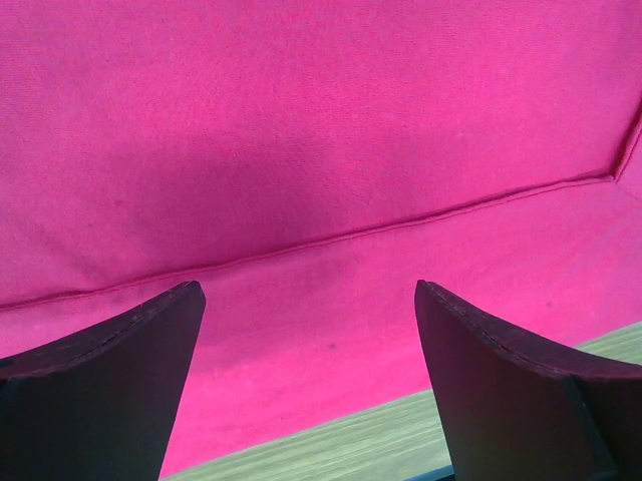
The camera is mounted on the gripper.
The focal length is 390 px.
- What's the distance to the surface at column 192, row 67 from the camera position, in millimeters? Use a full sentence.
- In camera coordinates, the surface at column 192, row 67 has a depth of 141 mm.
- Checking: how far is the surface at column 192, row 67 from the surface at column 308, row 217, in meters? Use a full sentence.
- The Euclidean distance from the surface at column 192, row 67 to the surface at column 308, row 217 measures 0.075 m.
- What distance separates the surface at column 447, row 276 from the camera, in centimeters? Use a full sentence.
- The estimated depth of the surface at column 447, row 276 from the camera is 21.2 cm.
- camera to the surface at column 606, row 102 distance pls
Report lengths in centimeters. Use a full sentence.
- The estimated depth of the surface at column 606, row 102 from the camera is 19.1 cm.
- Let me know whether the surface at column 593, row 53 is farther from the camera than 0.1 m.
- yes
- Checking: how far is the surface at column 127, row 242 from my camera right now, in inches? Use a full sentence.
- The estimated depth of the surface at column 127, row 242 from the camera is 6.4 in.
